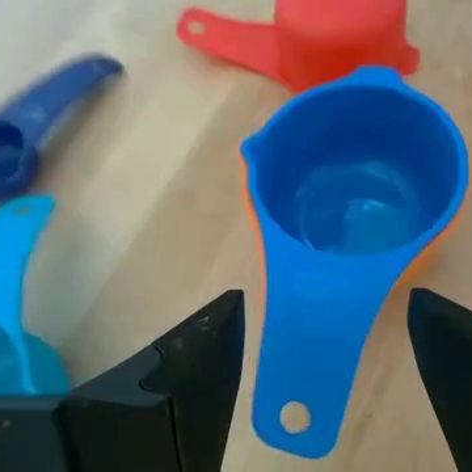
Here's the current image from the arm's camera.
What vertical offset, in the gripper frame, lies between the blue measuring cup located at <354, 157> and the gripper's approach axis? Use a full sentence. The up/down offset of the blue measuring cup located at <354, 157> from the tool axis, in the tool frame, is 2.3cm up.
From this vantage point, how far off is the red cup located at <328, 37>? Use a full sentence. The red cup located at <328, 37> sits 21.3cm from the camera.
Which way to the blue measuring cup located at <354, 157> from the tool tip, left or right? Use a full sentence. With respect to the fingers, the blue measuring cup located at <354, 157> is located on the right.
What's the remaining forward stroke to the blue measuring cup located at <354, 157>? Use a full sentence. Only counting the approach direction, the blue measuring cup located at <354, 157> is forward of the fingertip plane by 10.8cm.
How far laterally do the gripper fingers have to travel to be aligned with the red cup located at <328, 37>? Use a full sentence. I need to move sideways to line up with the red cup located at <328, 37>, and the move is 1.2cm right.
